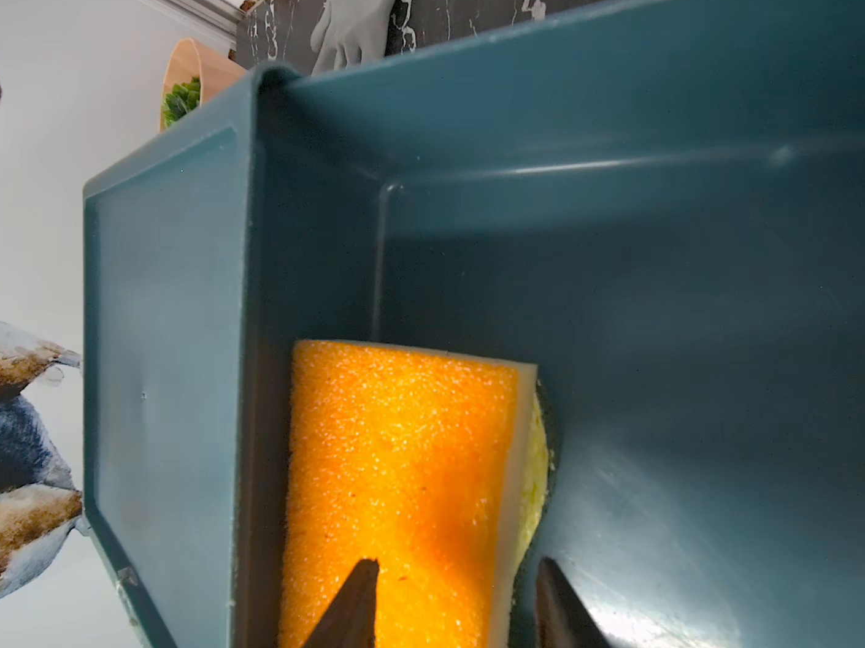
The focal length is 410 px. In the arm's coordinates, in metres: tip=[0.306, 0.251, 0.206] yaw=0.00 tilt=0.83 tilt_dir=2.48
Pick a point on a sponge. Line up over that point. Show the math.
Sponge: pixel (394, 480)
Spot straight below the gripper: (459, 580)
Error right in the image ≈ -0.015 m
Error up in the image ≈ 0.020 m
Image right, in the arm's axes = (cos(yaw), sin(yaw)) = (cos(0.00), sin(0.00)) = (1.000, 0.000)
Image up, in the arm's axes = (-sin(yaw), cos(yaw)) = (0.000, 1.000)
Move = error right · image right + error up · image up = -0.015 · (1.000, 0.000) + 0.020 · (0.000, 1.000) = (-0.015, 0.020) m
Target = tip + move = (0.306, 0.251) + (-0.015, 0.020) = (0.291, 0.271) m
Distance to move = √((-0.015)² + 0.020²) = 0.025 m
Lined up already (within 0.02 m)? 0.025 ≥ 0.02, so no
